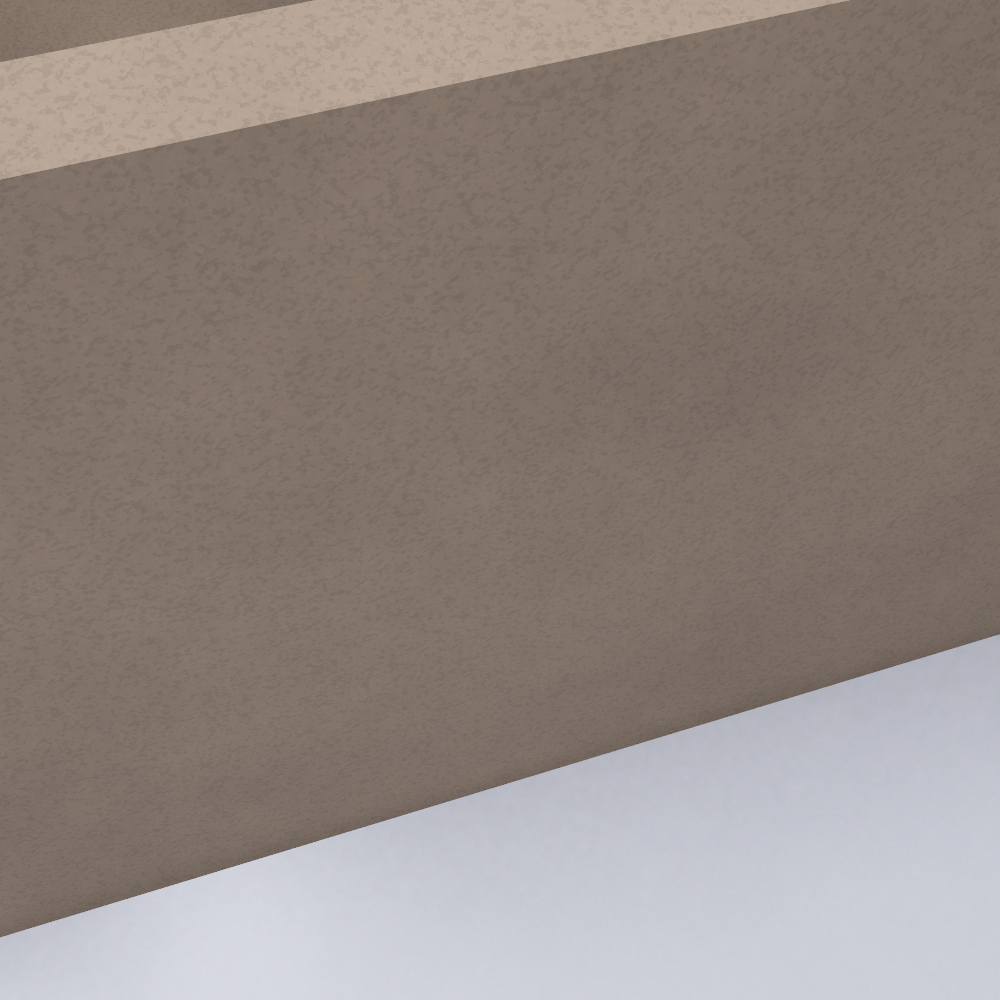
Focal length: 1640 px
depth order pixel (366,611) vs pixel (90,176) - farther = Pixel (366,611)
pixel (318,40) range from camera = 15 cm
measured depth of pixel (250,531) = 19 cm
